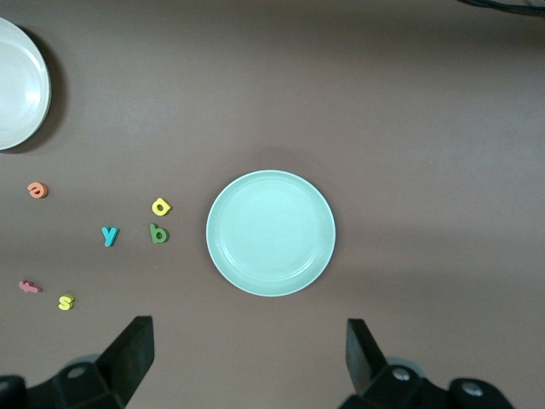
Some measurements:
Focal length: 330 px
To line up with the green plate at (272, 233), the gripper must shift right.
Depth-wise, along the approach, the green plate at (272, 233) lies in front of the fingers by 36 centimeters.
